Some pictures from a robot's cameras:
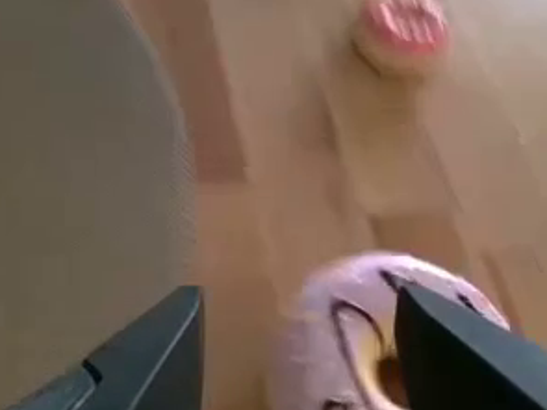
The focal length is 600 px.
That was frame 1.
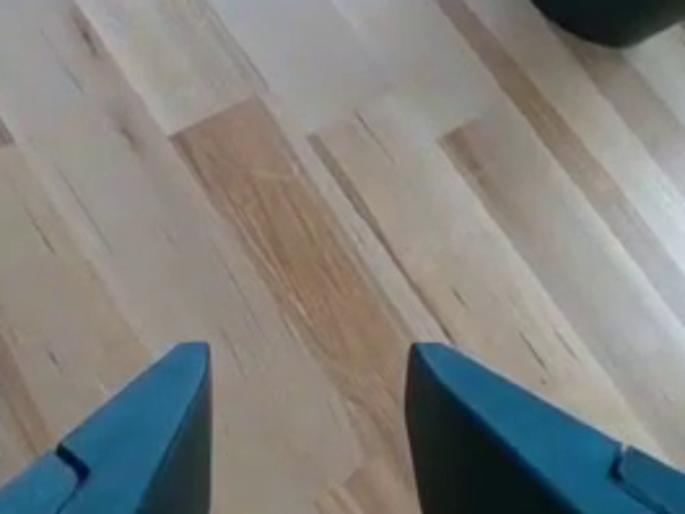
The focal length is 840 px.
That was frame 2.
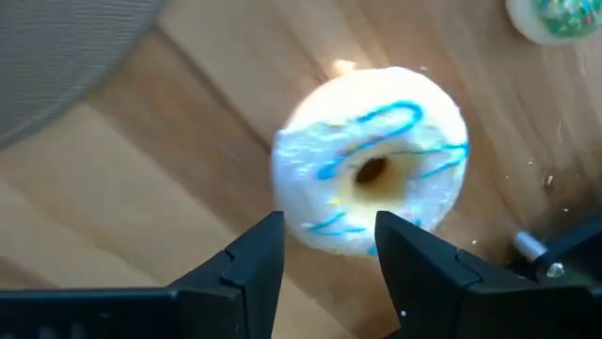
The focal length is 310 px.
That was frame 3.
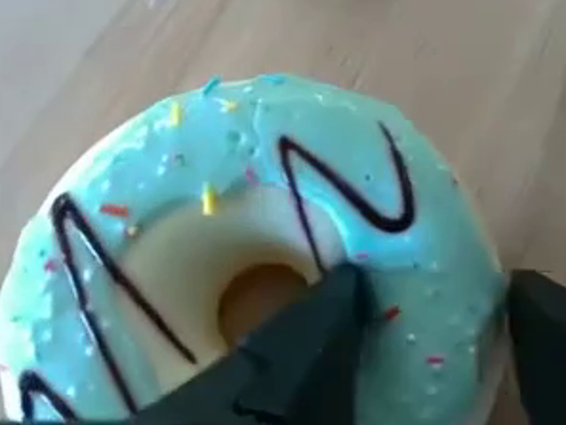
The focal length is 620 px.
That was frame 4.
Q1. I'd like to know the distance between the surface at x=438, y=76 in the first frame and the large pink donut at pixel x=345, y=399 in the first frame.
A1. 18.8 centimetres

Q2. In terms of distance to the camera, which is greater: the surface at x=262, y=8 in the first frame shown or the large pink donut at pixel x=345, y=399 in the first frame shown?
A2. The surface at x=262, y=8 in the first frame shown

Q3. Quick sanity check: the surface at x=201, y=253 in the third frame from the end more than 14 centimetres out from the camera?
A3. Yes

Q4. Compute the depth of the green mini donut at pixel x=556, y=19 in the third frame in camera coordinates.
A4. 11.4 centimetres

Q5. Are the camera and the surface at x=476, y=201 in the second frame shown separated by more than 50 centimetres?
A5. No

